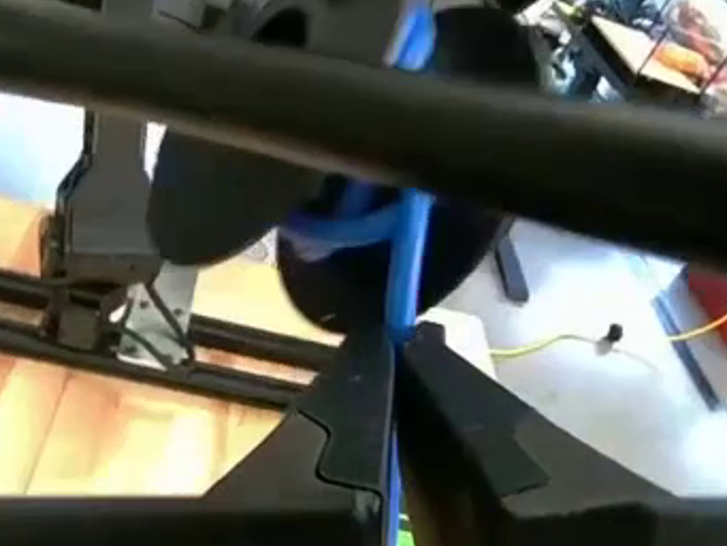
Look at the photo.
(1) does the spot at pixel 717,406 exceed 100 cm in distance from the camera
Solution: yes
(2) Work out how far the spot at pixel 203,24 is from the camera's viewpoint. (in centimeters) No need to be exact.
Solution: 72 cm
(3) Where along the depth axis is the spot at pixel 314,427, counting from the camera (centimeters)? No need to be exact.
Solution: 7 cm
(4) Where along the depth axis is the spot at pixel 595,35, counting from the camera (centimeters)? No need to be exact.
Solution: 208 cm
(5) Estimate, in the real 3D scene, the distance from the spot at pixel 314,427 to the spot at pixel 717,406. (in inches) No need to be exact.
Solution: 98 in
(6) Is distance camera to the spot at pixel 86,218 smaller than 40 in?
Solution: yes
